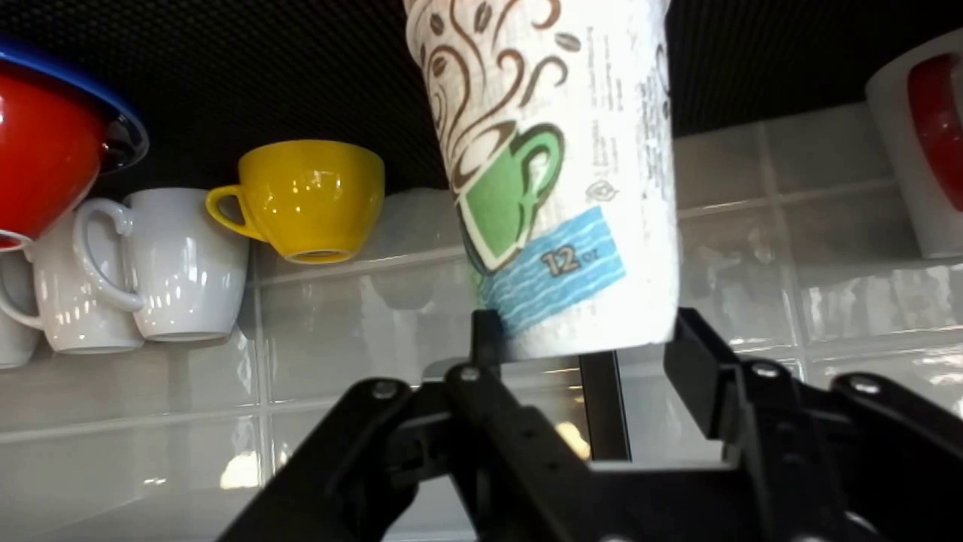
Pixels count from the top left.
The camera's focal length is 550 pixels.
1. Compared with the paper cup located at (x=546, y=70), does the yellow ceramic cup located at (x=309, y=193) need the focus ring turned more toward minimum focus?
no
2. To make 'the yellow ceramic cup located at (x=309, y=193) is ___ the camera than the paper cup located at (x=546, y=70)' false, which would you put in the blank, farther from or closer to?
closer to
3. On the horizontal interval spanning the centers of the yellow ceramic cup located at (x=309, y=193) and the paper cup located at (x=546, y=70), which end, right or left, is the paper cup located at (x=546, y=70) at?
right
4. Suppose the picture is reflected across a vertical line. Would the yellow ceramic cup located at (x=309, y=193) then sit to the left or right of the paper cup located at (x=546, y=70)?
right
